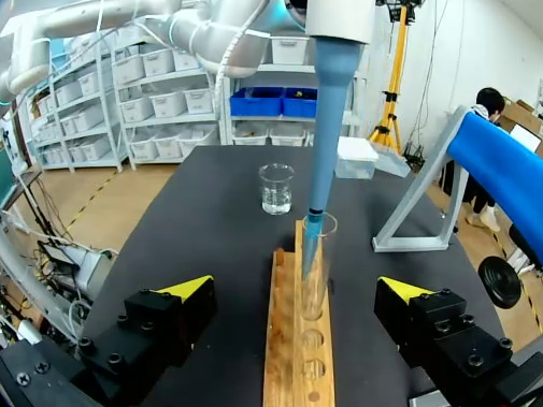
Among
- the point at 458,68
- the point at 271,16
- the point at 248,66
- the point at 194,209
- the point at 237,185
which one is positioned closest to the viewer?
the point at 271,16

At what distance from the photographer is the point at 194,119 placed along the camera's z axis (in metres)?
1.860

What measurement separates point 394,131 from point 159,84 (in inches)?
100.78

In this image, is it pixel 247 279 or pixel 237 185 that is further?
pixel 237 185

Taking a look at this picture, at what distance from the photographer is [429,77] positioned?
1.713 meters

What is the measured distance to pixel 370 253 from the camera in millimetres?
360

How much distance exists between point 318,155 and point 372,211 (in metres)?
0.407

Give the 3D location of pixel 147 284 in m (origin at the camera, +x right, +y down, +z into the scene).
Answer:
(-0.206, 0.131, 0.317)

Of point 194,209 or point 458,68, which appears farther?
point 458,68

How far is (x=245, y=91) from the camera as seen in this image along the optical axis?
1.992 meters

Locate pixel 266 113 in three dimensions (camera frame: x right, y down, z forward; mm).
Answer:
(-54, -711, 1697)

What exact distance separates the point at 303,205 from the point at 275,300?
236 mm

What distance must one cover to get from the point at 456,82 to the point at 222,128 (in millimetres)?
2625

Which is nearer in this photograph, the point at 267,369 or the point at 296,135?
the point at 267,369

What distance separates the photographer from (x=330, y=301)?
0.968ft

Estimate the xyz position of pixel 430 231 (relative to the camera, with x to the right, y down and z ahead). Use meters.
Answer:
(0.330, 0.061, 0.387)

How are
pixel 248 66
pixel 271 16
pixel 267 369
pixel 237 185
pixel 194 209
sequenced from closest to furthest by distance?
pixel 267 369 < pixel 271 16 < pixel 248 66 < pixel 194 209 < pixel 237 185

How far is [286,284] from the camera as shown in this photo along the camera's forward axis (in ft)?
0.986

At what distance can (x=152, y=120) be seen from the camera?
1874mm

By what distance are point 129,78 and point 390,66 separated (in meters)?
2.530

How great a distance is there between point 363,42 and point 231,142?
1996mm

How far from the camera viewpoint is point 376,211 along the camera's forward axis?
1.477ft

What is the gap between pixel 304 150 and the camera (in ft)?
2.241
